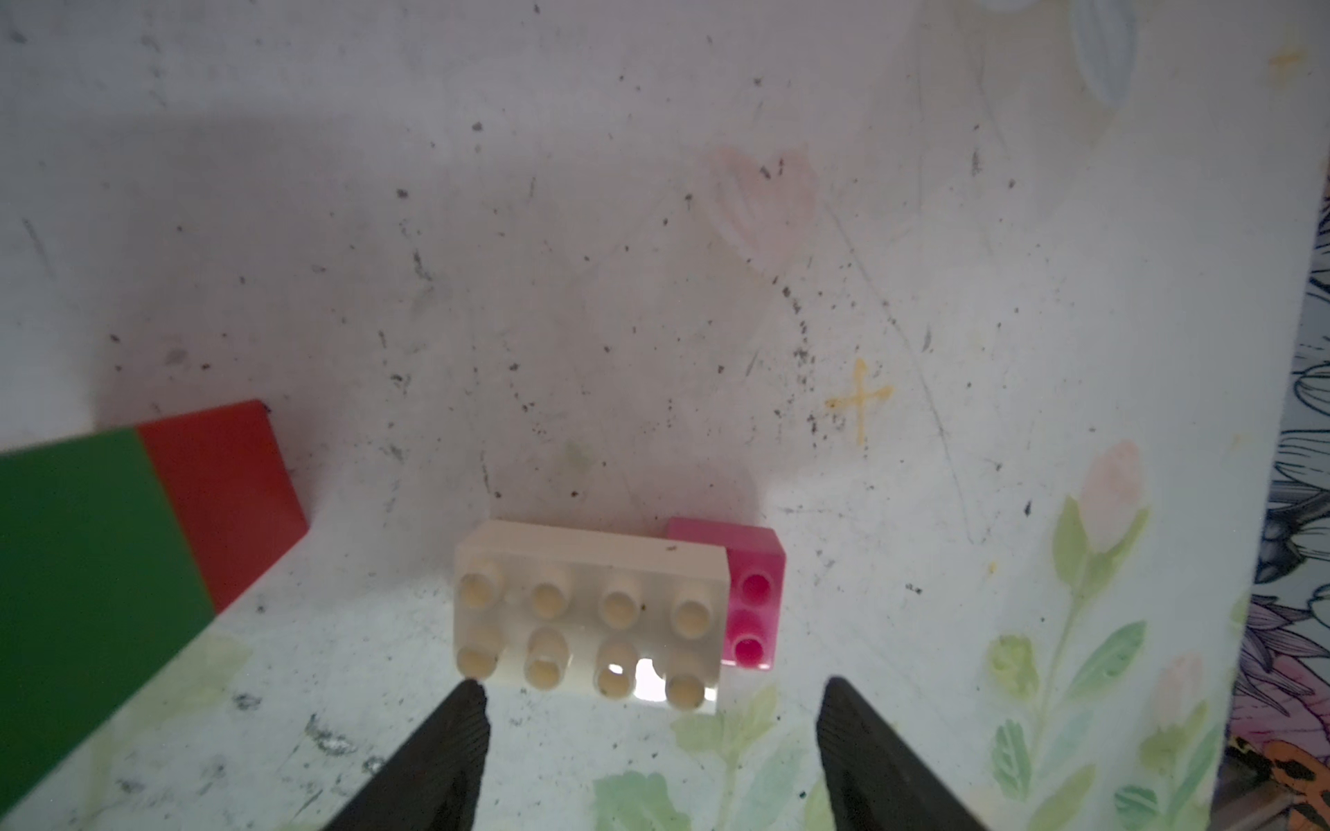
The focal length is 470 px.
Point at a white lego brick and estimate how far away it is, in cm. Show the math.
Location: (589, 613)
Edge pixels: (455, 597), (723, 630)
Apparent span = sqrt((723 - 455)^2 + (630 - 597)^2) = 270 px
Physical span ≈ 6.1 cm
Depth = focal length * physical span / apparent span = 470 * 6.1 / 270 = 10.6 cm
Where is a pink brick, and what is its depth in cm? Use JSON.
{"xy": [755, 552], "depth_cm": 12.1}
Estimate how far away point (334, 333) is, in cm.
10.9
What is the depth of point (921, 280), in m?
0.153
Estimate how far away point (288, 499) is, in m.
0.109
